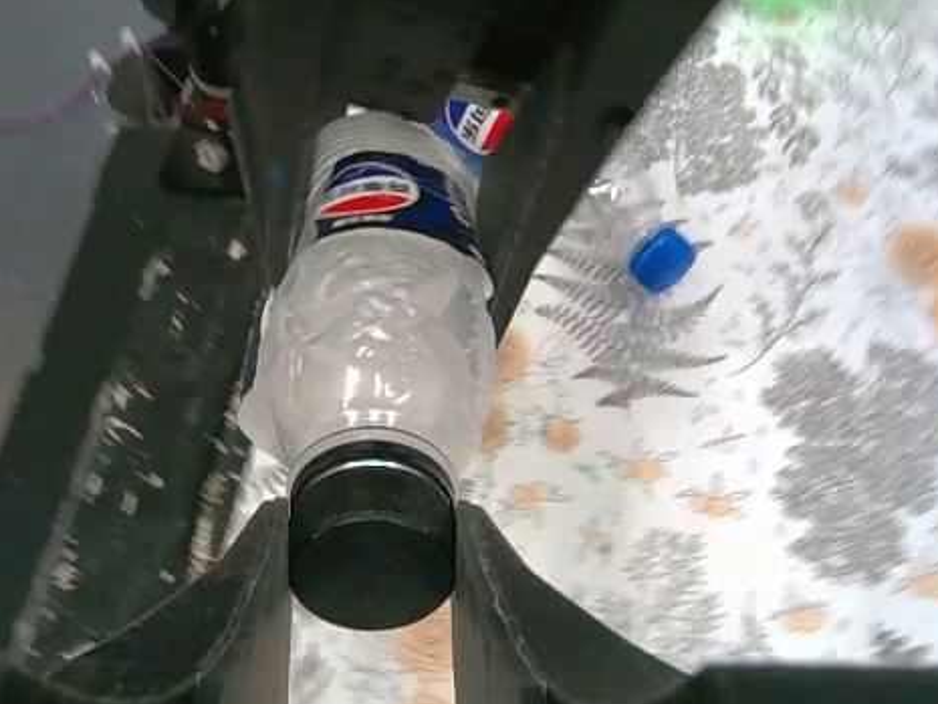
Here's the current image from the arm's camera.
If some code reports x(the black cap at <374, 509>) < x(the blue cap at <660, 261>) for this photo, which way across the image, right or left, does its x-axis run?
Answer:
right
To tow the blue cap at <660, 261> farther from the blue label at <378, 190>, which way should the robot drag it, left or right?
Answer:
right
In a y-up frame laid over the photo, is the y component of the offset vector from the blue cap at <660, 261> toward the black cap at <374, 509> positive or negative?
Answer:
negative
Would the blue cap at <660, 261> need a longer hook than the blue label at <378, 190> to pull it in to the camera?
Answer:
yes
